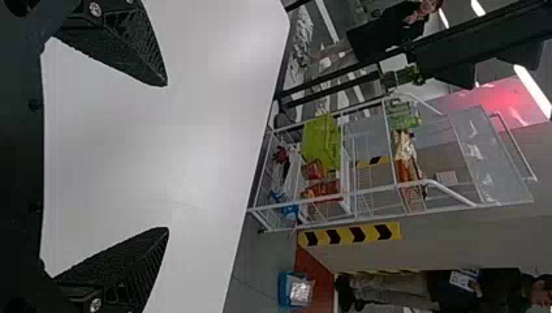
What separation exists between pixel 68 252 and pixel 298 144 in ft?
7.01

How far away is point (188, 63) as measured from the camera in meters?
0.43

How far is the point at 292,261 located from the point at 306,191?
0.78 m

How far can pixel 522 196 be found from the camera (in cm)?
129.5

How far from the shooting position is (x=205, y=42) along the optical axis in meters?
0.48

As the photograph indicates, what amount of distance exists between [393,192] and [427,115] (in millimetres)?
743

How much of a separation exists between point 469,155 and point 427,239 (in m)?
0.74

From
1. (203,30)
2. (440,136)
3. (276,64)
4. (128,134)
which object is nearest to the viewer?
(128,134)

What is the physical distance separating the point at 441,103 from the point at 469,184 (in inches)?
34.94

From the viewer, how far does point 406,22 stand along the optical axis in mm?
2918

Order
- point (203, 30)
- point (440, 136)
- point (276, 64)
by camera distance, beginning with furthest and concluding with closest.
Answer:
point (440, 136) → point (276, 64) → point (203, 30)

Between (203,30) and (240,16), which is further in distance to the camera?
(240,16)

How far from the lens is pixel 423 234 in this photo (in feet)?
6.36

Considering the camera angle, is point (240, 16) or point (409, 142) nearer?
point (240, 16)

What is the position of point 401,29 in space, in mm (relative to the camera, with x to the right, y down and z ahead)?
(1292, -1341, 2990)

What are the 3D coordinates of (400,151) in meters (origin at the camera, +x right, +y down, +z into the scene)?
(0.628, -0.018, 1.475)

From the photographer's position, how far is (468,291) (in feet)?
7.70

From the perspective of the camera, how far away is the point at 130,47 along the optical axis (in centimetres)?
14.4

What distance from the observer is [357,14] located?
8748mm

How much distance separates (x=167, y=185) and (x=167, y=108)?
0.340ft

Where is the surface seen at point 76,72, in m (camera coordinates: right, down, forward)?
(-0.205, -0.083, 0.281)

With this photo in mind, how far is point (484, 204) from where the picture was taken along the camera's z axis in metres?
1.35
